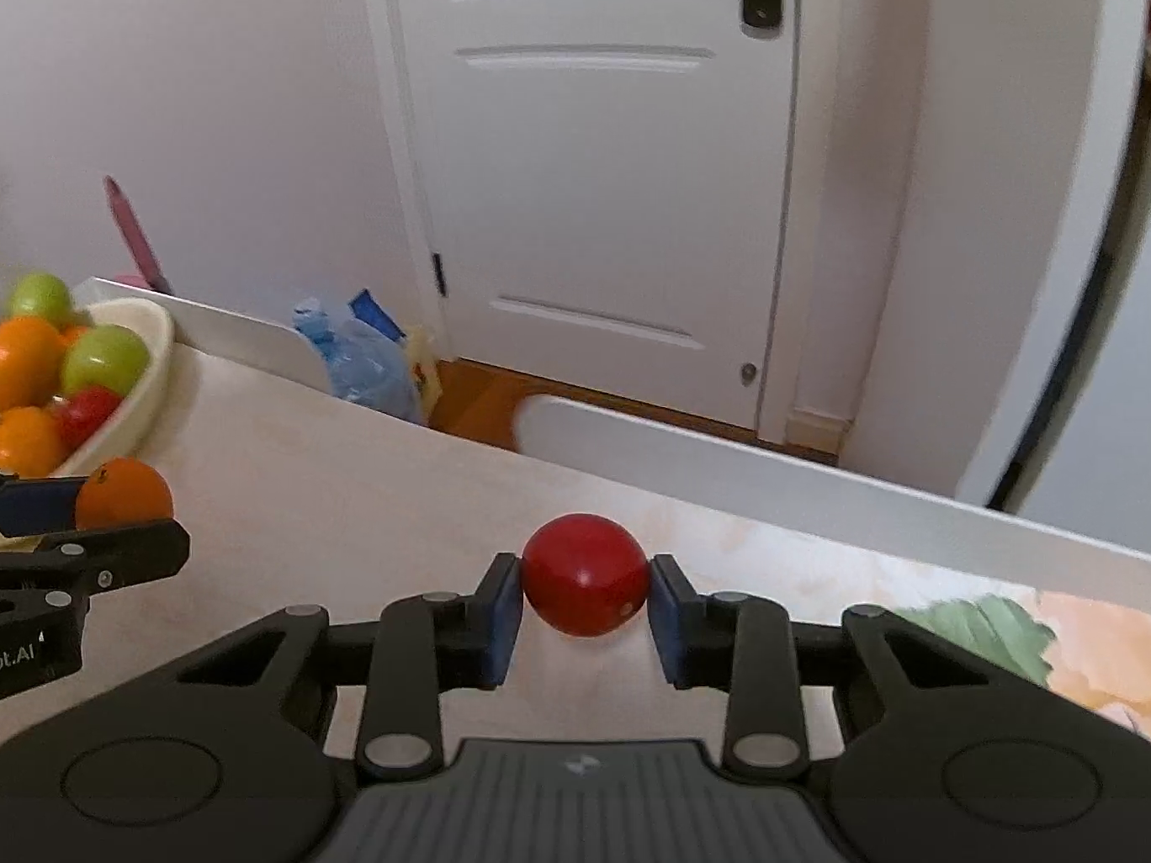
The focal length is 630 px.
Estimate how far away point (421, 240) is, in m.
1.368
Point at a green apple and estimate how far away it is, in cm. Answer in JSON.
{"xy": [110, 357], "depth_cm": 24.6}
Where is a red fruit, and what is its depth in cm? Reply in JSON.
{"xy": [82, 414], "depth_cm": 22.3}
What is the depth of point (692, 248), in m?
1.109
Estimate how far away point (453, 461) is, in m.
0.247
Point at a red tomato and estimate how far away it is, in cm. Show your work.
Pixel: (582, 569)
Edge pixels: (539, 529), (627, 617)
Size in pixels = √((627 - 539)² + (617 - 529)²) = 124 px
True size ≈ 2.8 cm
Distance from the camera = focal length · true size / size in pixels = 630 · 2.8 / 124 = 14.2 cm
